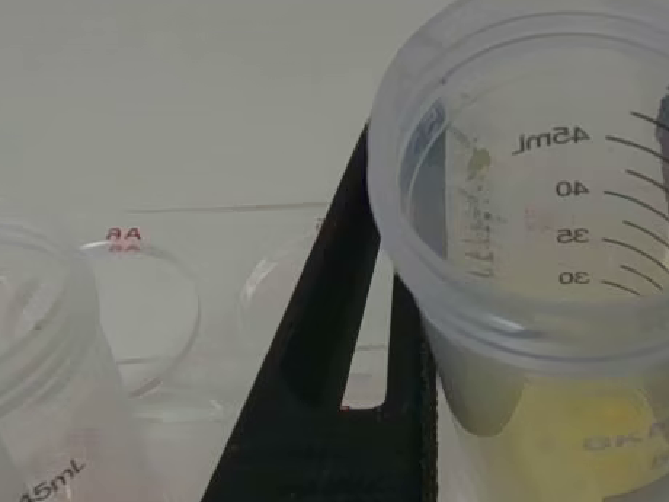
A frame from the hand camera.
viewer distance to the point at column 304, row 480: 75 mm
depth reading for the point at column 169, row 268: 261 mm
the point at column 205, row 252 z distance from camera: 263 mm
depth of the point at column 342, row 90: 293 mm
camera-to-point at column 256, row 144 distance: 283 mm
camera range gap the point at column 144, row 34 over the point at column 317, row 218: 47 mm
